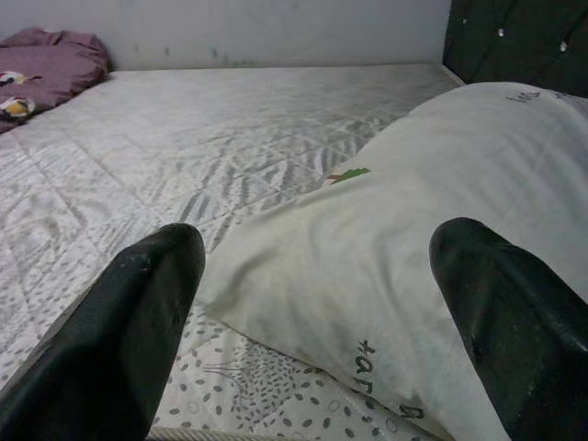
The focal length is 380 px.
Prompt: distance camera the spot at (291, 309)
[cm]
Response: That's 33.3cm.

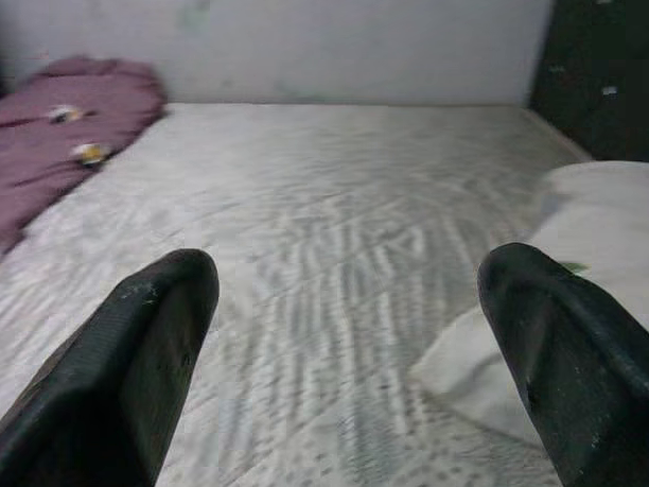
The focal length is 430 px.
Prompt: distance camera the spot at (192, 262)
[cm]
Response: That's 9.0cm.

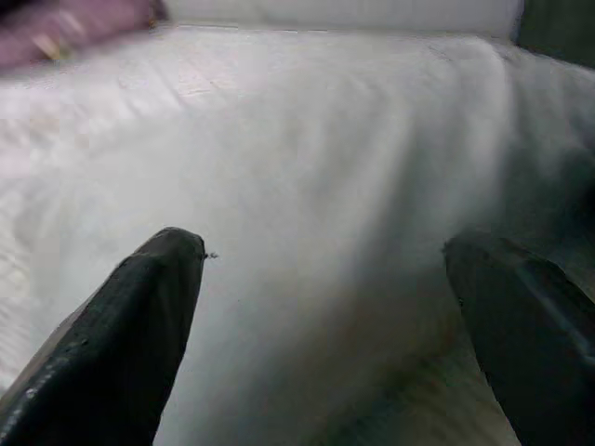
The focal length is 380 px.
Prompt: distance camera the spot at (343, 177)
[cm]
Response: That's 21.7cm.

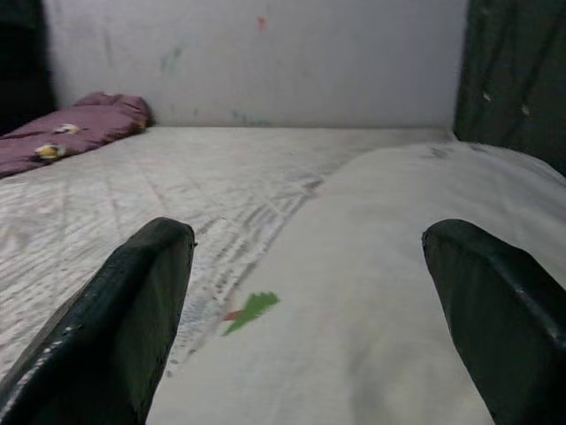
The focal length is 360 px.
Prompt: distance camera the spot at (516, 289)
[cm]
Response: That's 6.6cm.

